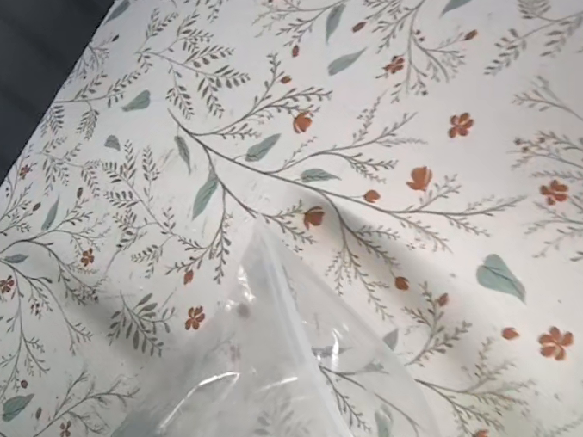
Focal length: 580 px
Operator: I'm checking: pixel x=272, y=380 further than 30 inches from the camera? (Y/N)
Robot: N
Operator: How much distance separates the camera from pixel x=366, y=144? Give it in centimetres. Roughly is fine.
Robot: Approximately 39 centimetres
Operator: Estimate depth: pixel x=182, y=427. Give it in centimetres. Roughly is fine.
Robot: Approximately 37 centimetres
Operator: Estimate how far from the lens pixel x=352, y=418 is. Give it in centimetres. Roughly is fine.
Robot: Approximately 32 centimetres
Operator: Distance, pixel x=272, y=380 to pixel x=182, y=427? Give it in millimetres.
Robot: Approximately 70 millimetres
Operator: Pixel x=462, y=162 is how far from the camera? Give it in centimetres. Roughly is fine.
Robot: Approximately 35 centimetres
